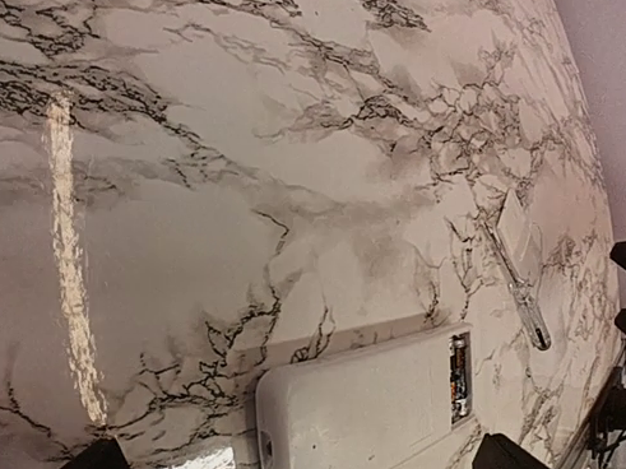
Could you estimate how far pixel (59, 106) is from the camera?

around 4.3 inches

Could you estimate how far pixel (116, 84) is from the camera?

around 4.8 inches

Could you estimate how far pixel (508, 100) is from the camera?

around 13.3 inches

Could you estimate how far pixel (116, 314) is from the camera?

around 4.5 inches

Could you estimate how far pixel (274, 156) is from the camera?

around 6.4 inches

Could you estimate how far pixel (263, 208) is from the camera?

around 6.1 inches

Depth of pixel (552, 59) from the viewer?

around 19.7 inches

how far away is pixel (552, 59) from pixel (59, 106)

around 23.7 inches

